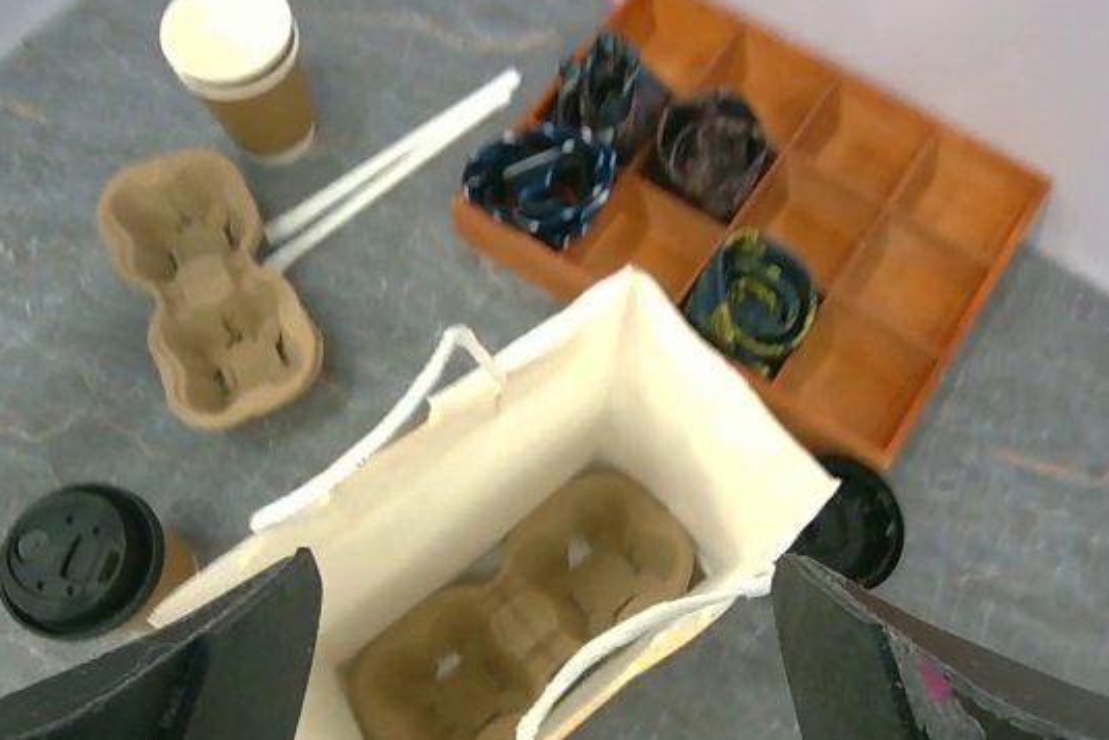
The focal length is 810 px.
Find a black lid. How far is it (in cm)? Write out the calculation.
Location: (83, 554)
Edges: (80, 486), (80, 637)
Size in the image = 637 - 486 = 151 px
True size ~ 8.3 cm
Depth = focal length * true size / size in the image = 810 * 8.3 / 151 = 44.5 cm
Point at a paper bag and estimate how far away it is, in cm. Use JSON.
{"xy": [612, 384], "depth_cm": 39.4}
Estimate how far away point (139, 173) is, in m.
0.573
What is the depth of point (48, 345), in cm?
58.7
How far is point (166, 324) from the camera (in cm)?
54.2
